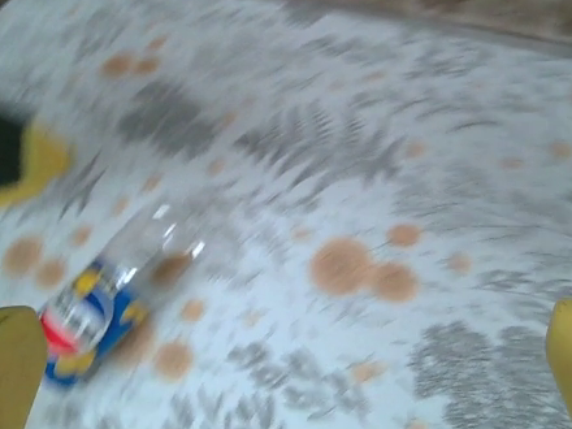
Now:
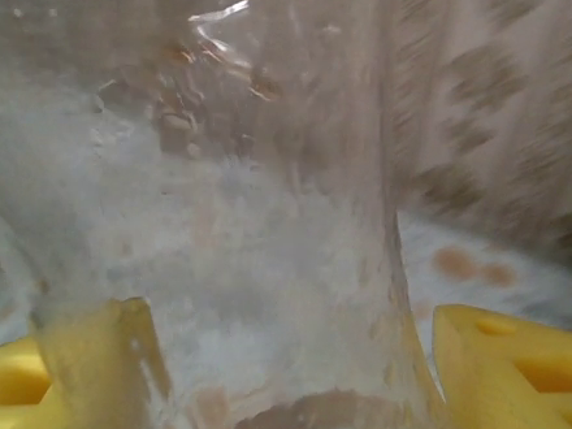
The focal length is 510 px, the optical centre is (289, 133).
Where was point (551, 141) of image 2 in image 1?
out of view
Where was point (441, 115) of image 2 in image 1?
out of view
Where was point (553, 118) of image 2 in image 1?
out of view
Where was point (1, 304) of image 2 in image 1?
[148, 177]
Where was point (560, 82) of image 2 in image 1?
out of view
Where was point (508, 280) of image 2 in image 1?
out of view
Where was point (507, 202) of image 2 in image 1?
out of view
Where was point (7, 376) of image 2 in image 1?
on the gripper
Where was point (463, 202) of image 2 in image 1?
out of view
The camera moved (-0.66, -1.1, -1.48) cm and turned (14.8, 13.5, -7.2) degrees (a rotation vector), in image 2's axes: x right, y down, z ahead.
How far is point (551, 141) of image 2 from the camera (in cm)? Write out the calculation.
Same point in image 1: out of view, so can't triangulate
Estimated depth ~ 46.3 cm
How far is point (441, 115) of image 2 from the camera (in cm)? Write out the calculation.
Same point in image 1: out of view, so can't triangulate
Estimated depth ~ 49.7 cm
